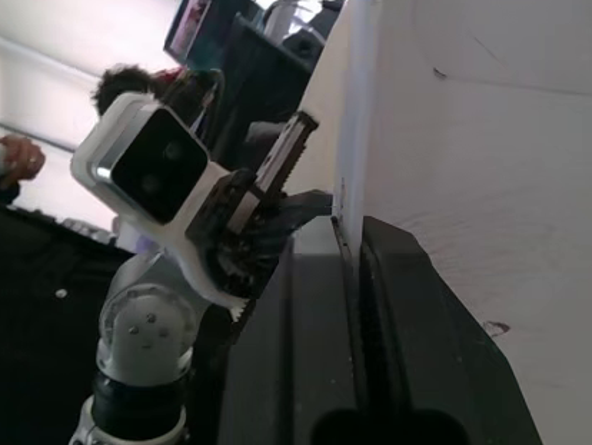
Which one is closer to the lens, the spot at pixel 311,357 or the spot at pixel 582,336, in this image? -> The spot at pixel 311,357.
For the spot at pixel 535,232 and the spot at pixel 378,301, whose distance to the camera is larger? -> The spot at pixel 535,232.
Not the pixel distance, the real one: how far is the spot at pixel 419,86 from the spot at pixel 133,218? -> 15.6 centimeters.
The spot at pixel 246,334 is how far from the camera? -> 7.0 centimeters.
